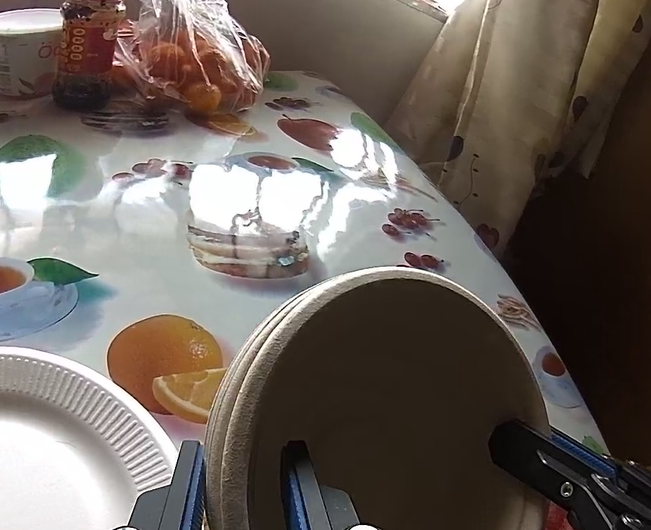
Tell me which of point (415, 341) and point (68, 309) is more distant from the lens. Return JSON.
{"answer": "point (68, 309)"}
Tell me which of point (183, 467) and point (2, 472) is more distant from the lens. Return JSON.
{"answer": "point (2, 472)"}
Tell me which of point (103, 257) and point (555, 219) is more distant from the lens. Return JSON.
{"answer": "point (555, 219)"}
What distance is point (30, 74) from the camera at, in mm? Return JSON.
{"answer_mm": 352}
